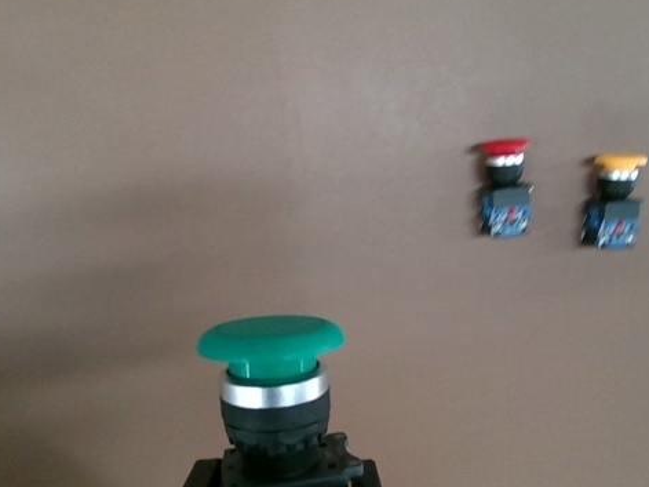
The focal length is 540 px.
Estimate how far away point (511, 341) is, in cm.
49.4
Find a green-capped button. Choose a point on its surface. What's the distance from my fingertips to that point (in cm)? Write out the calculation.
Where the fingertips would meet: at (285, 486), depth ≈ 16.4 cm
Green-capped button: at (272, 348), depth ≈ 13.1 cm
Forward = object depth − fingertip depth = 13.1 − 16.4 = -3.3 cm
Right of the fingertips ≈ -0.1 cm
Down from the fingertips ≈ -4.6 cm
Total distance = √(forward² + right² + down²) = √((-3.3)² + (-0.1)² + (-4.6)²) = 5.7 cm
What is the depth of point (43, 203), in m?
0.424
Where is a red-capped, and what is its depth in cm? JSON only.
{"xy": [507, 145], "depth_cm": 41.8}
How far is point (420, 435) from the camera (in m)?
0.510
